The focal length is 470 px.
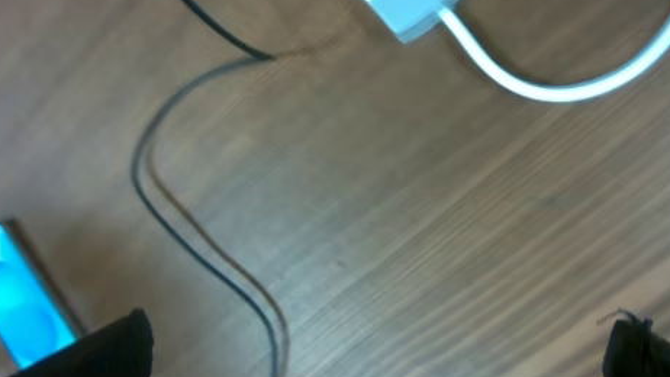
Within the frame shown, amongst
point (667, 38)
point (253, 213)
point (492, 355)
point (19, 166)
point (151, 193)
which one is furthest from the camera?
point (19, 166)

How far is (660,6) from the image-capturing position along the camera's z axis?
0.251m

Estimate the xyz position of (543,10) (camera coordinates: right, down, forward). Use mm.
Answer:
(128, -109, 274)

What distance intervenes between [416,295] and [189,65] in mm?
237

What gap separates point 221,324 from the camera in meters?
0.361

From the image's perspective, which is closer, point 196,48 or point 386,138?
point 386,138

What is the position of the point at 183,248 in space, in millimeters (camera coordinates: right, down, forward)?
(-113, 45, 370)

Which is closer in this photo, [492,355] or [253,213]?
[492,355]

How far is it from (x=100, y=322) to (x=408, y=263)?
0.849ft

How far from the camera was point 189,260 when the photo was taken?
369mm

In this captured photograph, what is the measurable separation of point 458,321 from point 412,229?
6.5 cm

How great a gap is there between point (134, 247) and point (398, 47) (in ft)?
0.836

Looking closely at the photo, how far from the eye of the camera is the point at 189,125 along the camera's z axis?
365 mm

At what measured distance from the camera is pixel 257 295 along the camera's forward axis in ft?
1.146

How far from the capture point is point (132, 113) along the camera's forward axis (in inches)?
15.07

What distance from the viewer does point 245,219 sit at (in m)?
0.351

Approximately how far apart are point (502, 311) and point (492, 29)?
17.7 centimetres

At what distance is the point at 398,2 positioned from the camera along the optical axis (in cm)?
28.4

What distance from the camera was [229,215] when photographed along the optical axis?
0.355 m

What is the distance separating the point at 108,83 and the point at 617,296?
1.308 ft

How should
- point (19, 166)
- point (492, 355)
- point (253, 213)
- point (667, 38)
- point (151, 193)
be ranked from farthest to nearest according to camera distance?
point (19, 166)
point (151, 193)
point (253, 213)
point (492, 355)
point (667, 38)

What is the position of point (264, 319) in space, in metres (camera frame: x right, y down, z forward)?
(-0.049, 0.094, 0.348)
